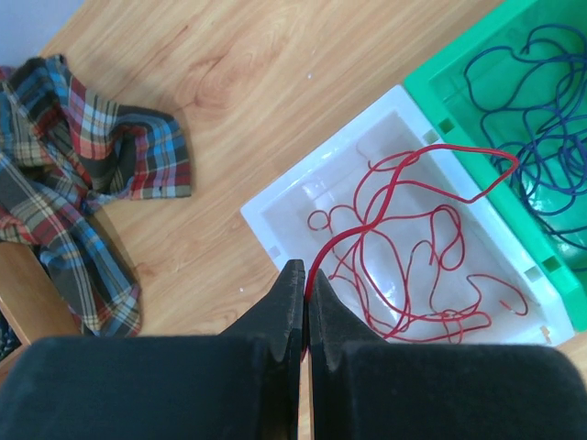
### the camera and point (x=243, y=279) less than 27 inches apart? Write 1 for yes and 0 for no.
1

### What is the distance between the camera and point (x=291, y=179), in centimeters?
Roughly 24 centimeters

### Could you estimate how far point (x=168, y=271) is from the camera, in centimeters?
Roughly 36 centimeters

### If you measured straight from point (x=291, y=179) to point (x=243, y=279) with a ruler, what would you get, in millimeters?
Roughly 129 millimeters

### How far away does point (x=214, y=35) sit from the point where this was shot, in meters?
Roughly 0.34 meters

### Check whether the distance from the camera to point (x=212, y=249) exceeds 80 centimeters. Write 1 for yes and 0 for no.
0

